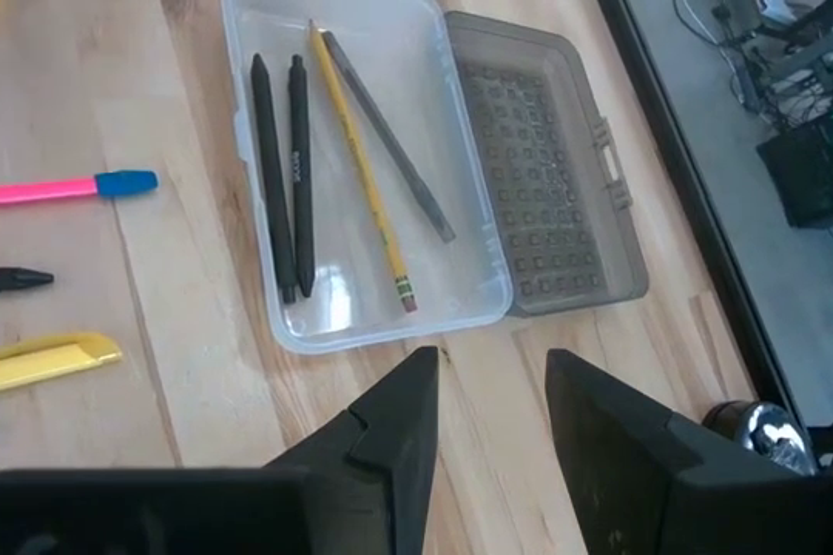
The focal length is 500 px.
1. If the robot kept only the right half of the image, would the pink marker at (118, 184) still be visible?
no
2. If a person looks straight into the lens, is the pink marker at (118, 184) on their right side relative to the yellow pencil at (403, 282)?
yes
